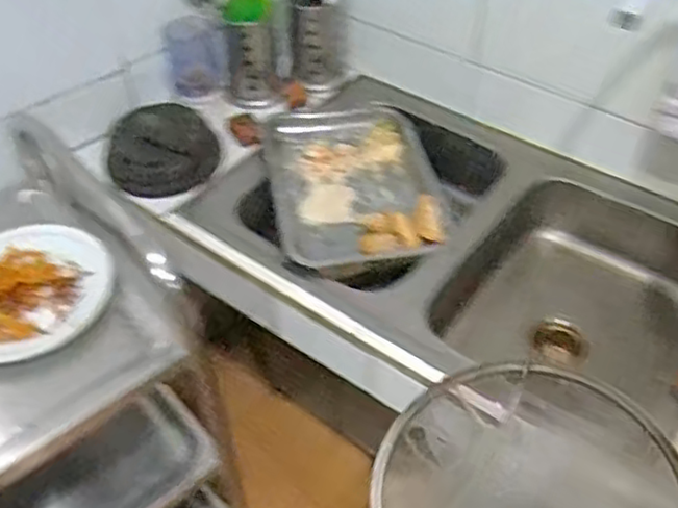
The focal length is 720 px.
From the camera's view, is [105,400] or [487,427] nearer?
[487,427]

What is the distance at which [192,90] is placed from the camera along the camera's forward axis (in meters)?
1.238

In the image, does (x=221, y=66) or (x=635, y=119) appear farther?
(x=221, y=66)

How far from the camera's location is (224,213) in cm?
114.3

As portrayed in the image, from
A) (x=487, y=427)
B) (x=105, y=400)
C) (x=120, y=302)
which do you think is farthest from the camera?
(x=120, y=302)

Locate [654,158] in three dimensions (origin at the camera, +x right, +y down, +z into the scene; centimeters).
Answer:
(47.0, -14.2, 106.0)

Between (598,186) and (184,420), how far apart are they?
738 millimetres

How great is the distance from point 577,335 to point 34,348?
2.518ft

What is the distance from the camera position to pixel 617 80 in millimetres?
1046

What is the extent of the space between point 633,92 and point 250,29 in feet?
2.059

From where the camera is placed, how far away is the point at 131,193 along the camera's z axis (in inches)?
44.00

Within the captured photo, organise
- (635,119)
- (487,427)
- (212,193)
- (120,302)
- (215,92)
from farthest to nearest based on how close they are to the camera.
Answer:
(215,92)
(212,193)
(635,119)
(120,302)
(487,427)

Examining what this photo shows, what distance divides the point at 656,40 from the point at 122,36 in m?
0.859

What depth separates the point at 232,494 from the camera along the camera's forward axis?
1405 mm

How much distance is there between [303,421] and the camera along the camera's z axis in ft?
4.972

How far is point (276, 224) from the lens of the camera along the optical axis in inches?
43.68

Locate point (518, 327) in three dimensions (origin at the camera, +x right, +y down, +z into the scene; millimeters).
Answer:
(287, 117, 1146)

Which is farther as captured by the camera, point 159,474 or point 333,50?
point 333,50

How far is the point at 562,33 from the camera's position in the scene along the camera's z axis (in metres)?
1.077

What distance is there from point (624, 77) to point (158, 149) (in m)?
0.709

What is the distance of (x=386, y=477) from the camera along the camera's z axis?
58.5cm

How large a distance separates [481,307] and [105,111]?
68.2 centimetres

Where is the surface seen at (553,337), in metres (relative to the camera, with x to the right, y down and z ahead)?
(0.333, 0.130, 1.110)
